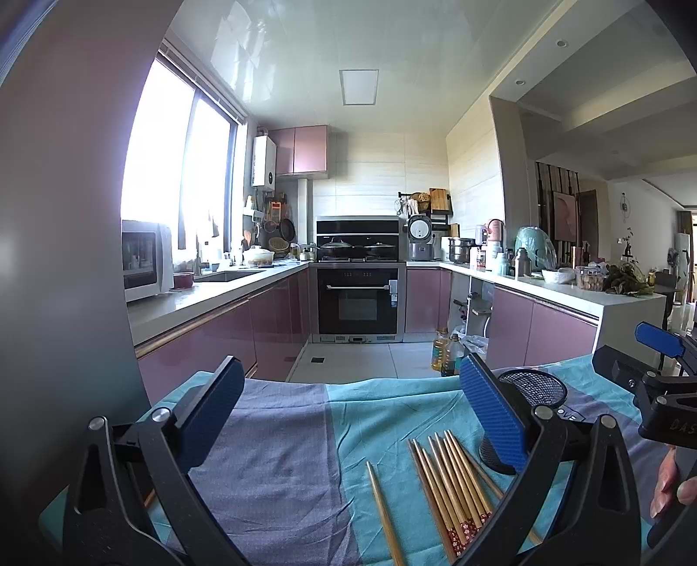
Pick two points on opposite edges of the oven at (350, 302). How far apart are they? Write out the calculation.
Physical size ≈ 87.1 cm
Edge pixels: (311, 302), (404, 302)
Apparent size = 404 - 311 = 93 px
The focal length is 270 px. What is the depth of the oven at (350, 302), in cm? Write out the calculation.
Distance = focal length × physical size / apparent size = 270 × 87.1 / 93 = 252.9 cm
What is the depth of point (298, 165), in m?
2.582
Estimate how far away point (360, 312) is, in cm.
250.0
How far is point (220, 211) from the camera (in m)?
2.066
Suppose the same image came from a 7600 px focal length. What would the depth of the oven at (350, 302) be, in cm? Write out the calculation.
Distance = focal length × physical size / apparent size = 7600 × 87.1 / 93 = 7117.8 cm
